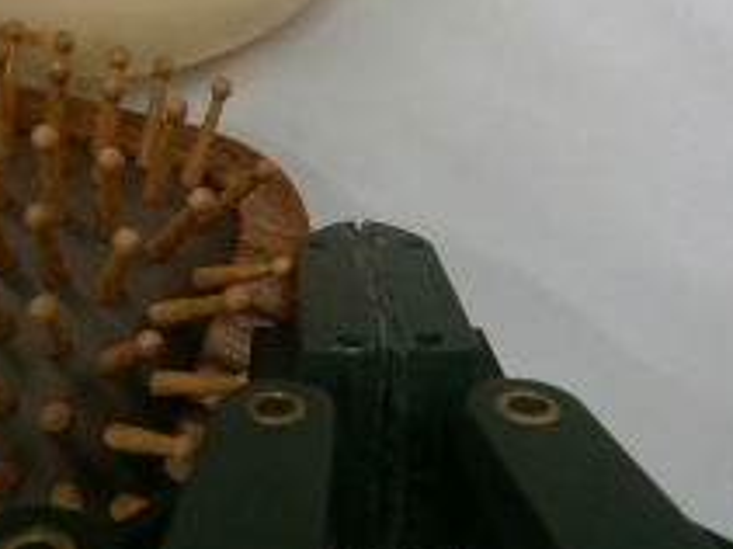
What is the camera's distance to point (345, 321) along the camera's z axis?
0.247 feet

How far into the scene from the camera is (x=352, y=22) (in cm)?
14.7

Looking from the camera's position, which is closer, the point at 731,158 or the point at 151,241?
the point at 151,241

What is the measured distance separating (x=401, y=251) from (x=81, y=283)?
0.039 meters

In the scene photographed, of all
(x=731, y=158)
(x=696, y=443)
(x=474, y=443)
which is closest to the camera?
(x=474, y=443)

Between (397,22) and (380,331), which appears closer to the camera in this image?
(380,331)

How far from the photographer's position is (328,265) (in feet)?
0.283

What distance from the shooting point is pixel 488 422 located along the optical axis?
0.214 ft

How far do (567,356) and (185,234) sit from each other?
64 millimetres

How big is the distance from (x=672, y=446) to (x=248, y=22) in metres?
0.097

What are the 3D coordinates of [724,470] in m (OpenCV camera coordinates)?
(0.053, 0.029, 0.118)

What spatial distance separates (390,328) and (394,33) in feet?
0.291

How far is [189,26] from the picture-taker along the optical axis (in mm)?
121

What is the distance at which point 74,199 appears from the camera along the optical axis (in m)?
0.093

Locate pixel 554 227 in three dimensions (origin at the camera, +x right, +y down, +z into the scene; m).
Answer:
(0.032, -0.008, 0.133)

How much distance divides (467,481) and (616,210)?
7.8cm

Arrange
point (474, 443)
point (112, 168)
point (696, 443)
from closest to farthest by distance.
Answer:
point (474, 443) → point (112, 168) → point (696, 443)

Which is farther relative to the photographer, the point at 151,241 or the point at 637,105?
the point at 637,105

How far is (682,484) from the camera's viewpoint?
0.117 metres

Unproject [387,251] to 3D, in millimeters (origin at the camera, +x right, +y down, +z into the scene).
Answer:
(2, -3, 90)

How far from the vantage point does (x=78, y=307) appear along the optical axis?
87 mm

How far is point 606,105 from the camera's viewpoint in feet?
0.475

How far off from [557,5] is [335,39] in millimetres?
46
